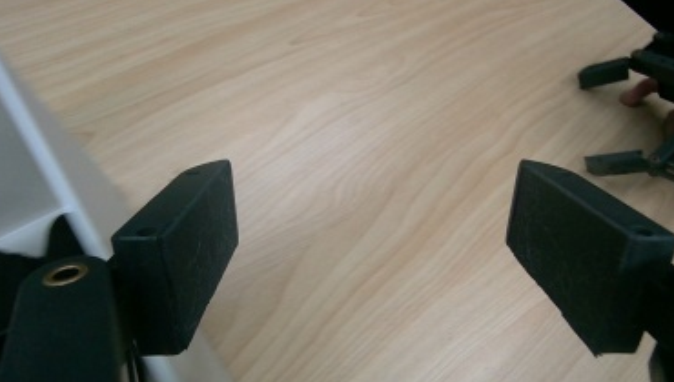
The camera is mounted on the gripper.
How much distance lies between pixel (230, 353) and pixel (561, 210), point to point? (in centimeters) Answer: 21.6 cm
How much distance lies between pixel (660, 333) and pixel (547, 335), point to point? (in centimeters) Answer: 23.8 cm
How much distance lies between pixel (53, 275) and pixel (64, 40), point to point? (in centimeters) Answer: 32.6 cm
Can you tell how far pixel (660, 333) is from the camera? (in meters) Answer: 0.070 m
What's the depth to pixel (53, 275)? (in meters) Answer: 0.071 m
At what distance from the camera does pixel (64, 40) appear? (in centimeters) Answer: 31.8 cm
